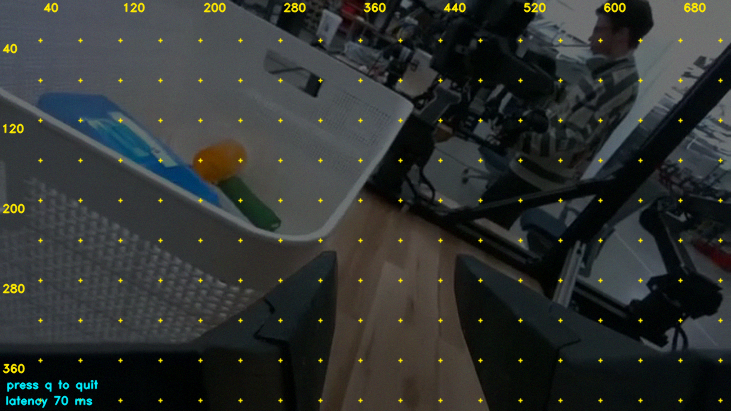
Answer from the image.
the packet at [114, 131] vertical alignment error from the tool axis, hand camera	0.7in up
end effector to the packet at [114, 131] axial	6.4in
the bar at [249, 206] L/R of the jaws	left
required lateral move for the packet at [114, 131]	left
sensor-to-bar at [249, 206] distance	17.9in
